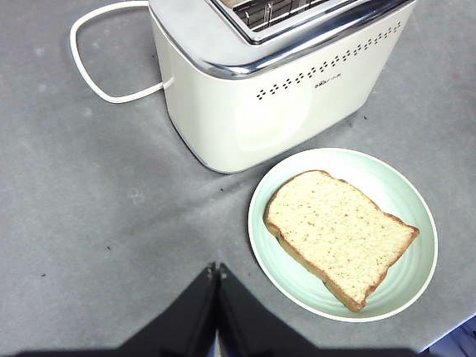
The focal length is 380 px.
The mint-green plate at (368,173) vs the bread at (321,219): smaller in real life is the bread.
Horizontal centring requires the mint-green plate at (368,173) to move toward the left.
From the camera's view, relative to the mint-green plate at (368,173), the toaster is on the left.
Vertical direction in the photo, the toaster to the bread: down.
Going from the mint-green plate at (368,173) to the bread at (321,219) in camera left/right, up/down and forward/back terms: 7 cm left, 5 cm down and 4 cm back.
